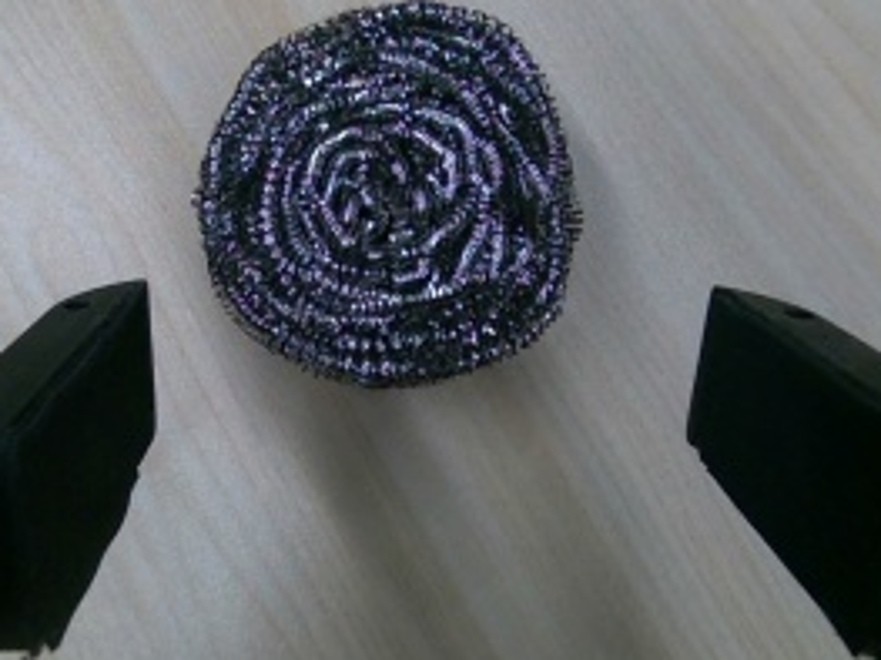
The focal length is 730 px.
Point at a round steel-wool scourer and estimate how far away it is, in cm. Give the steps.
Pixel: (390, 209)
Endpoints: (349, 11), (422, 379)
Apparent span = √((422 − 349)² + (379 − 11)²) = 375 px
Physical span ≈ 5.6 cm
Distance from the camera = focal length × physical span / apparent span = 730 × 5.6 / 375 = 10.9 cm
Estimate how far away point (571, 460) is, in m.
0.136
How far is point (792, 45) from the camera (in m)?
0.139
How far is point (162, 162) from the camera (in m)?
0.145
